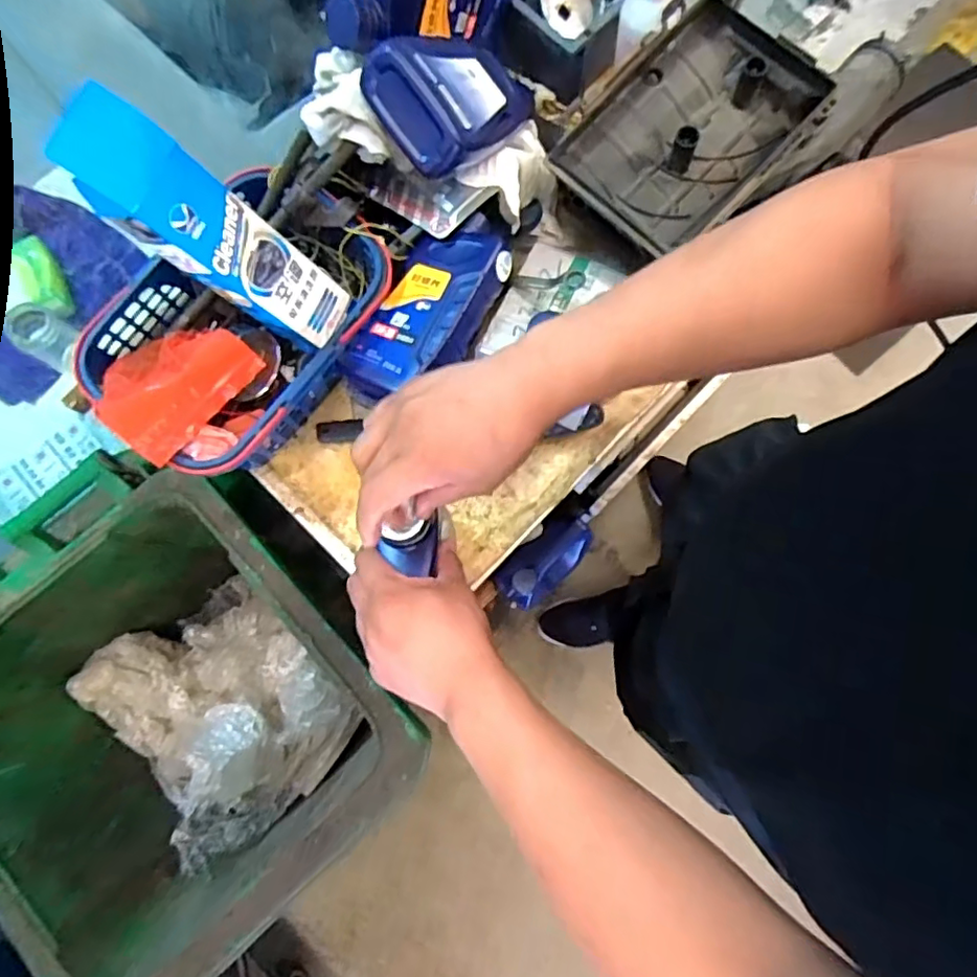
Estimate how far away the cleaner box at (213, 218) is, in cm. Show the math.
Edge pixels: (61, 114), (332, 337)
Actual size ≈ 32.3 cm
Apparent size = √((332 − 61)² + (337 − 114)²) = 351 px
Focal length ≈ 610 px
Distance = focal length × actual size / apparent size = 610 × 32.3 / 351 = 56.1 cm
